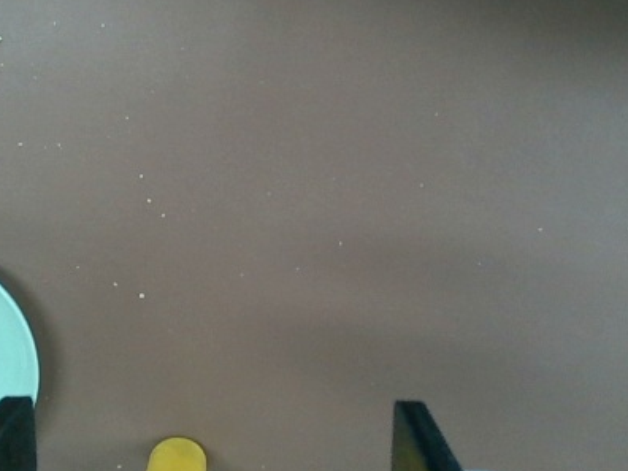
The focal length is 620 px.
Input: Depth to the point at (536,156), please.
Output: approximately 49.8 cm
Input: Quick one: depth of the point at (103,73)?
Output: approximately 45.3 cm
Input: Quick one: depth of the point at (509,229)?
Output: approximately 50.7 cm
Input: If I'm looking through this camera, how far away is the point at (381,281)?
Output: approximately 50.5 cm
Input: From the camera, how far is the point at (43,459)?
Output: approximately 50.7 cm
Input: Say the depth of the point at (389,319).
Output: approximately 51.1 cm
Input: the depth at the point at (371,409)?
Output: approximately 52.4 cm
